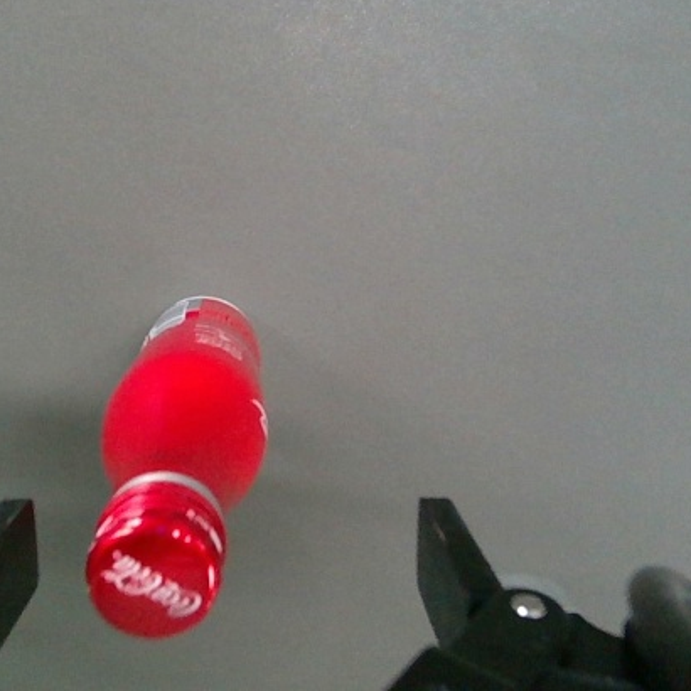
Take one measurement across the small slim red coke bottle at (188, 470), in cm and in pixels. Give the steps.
Real span ≈ 3.8 cm
Opposite edges: (102, 442), (246, 490)
Span in pixels = √((246 - 102)² + (490 - 442)²) = 152 px
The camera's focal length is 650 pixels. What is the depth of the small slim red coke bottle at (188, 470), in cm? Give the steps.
Depth = focal length · real span / span in pixels = 650 · 3.8 / 152 = 16.2 cm
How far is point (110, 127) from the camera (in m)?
0.30
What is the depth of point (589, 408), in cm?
33.0
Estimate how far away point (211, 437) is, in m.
0.15
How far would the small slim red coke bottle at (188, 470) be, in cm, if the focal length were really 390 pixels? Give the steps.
Depth = focal length · real span / span in pixels = 390 · 3.8 / 152 = 9.8 cm
